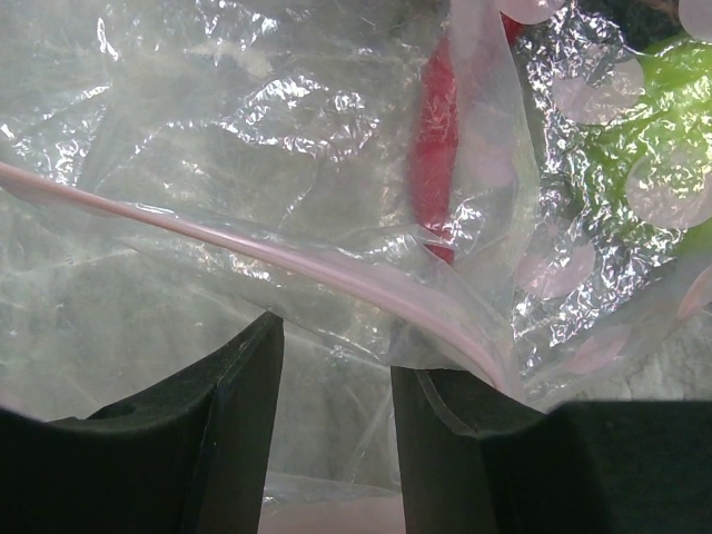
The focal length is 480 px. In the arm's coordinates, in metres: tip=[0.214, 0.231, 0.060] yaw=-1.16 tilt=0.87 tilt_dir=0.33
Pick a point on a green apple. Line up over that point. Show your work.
Green apple: at (709, 80)
Going straight down, the gripper lands at: (328, 310)
Gap right in the image ≈ 0.108 m
Gap up in the image ≈ 0.072 m
Image right, in the arm's axes = (cos(yaw), sin(yaw)) = (cos(-1.16), sin(-1.16)) = (0.399, -0.917)
Image up, in the arm's axes = (-sin(yaw), cos(yaw)) = (0.917, 0.399)
Move = gap right × image right + gap up × image up = 0.108 × (0.399, -0.917) + 0.072 × (0.917, 0.399) = (0.109, -0.070) m
Target = tip + move = (0.214, 0.231) + (0.109, -0.070) = (0.323, 0.161) m
Length of the move = √(0.109² + (-0.070)²) = 0.130 m
Lined up already (within 0.02 m)? 0.130 ≥ 0.02, so no
